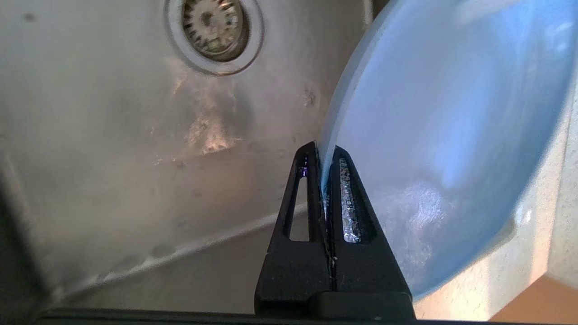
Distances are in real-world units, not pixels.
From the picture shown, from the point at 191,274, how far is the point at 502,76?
35.7 cm

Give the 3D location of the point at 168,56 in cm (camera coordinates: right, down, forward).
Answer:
(-13.7, -12.4, 33.0)

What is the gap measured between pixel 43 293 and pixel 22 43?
247mm

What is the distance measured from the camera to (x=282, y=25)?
38.6 cm

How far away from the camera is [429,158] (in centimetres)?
20.3

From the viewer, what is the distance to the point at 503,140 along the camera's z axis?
0.22 meters

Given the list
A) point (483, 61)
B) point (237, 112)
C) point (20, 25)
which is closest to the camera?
point (483, 61)

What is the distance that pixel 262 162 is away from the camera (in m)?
0.41

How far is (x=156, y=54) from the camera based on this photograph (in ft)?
1.06

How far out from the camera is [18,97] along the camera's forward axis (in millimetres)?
279

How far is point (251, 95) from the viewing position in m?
0.39

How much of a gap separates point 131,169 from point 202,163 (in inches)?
3.17

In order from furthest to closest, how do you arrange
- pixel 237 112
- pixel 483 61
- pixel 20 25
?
pixel 237 112 → pixel 20 25 → pixel 483 61

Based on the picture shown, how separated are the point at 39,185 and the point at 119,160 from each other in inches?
3.05

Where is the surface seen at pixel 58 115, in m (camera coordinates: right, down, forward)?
(-0.235, -0.052, 0.296)

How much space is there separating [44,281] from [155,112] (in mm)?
211

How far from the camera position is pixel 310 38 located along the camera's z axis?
1.350 ft

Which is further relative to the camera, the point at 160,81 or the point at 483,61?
the point at 160,81

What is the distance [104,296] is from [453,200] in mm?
365

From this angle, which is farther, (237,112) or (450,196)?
(237,112)

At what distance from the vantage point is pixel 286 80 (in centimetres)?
40.9

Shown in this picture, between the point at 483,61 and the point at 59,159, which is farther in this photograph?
the point at 59,159

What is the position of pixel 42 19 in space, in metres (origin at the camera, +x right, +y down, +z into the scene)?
(-0.232, -0.138, 0.273)
